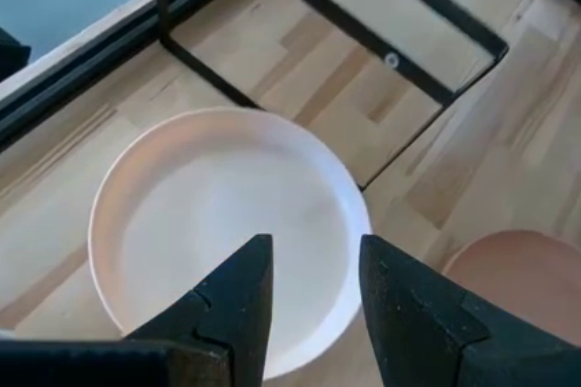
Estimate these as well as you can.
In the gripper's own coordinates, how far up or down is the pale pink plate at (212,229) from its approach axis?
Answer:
8.5 cm down.
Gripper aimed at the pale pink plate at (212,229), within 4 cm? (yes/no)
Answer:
No.
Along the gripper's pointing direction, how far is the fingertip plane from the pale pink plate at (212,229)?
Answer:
18.3 cm forward.
